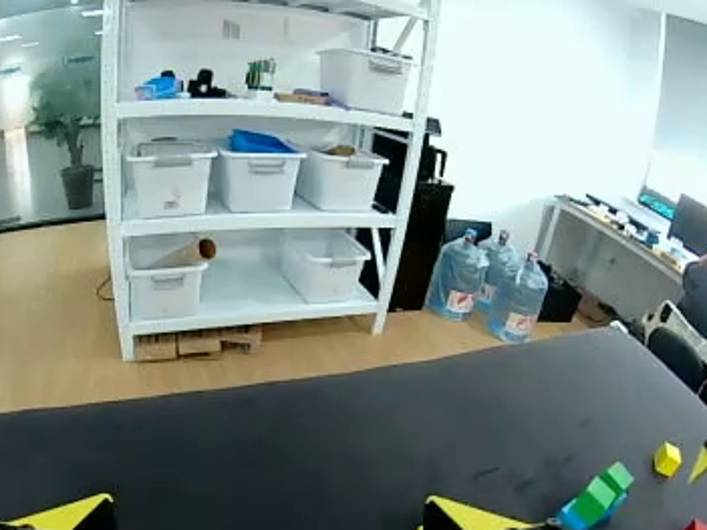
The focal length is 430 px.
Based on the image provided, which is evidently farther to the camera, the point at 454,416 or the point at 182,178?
the point at 182,178

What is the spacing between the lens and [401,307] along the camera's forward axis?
2202 mm

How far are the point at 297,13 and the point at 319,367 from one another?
154.8cm

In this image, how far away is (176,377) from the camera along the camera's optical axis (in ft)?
4.711

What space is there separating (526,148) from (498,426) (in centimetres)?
250.6

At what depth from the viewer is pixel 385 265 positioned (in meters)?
1.887

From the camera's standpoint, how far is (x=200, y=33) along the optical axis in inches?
59.67

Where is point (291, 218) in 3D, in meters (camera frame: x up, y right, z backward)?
(0.171, -0.223, -1.538)

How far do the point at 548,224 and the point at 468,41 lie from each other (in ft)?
4.627

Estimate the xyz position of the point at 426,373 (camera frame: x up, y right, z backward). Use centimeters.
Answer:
(-13.4, 9.5, -52.3)

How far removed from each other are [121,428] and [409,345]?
1.702 m

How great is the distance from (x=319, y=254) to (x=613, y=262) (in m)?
2.554

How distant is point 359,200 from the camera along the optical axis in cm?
168.6

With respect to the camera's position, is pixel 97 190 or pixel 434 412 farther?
pixel 97 190

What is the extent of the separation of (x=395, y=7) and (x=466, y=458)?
5.045ft

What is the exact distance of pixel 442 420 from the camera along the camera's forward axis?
448 mm

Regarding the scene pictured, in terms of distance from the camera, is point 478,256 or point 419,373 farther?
point 478,256

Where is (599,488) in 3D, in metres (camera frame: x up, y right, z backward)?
(-0.189, 0.245, -0.312)

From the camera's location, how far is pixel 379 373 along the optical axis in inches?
19.89

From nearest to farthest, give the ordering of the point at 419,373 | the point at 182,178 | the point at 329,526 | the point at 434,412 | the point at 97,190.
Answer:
the point at 329,526 < the point at 434,412 < the point at 419,373 < the point at 182,178 < the point at 97,190

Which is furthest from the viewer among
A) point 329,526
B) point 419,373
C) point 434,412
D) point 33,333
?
point 33,333

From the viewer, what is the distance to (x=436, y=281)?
7.450ft

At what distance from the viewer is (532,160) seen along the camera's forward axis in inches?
102.86
